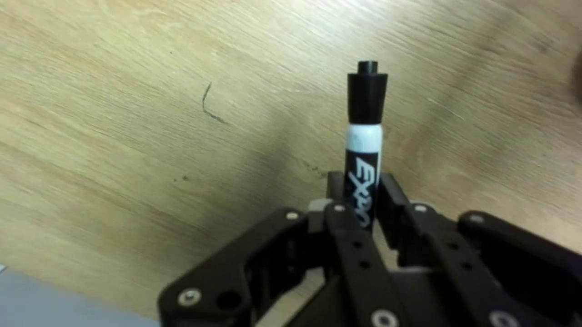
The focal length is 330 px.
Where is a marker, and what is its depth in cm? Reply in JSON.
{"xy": [366, 100], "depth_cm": 15.4}
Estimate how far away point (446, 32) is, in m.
0.281
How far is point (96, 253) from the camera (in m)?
0.370
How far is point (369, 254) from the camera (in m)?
0.093
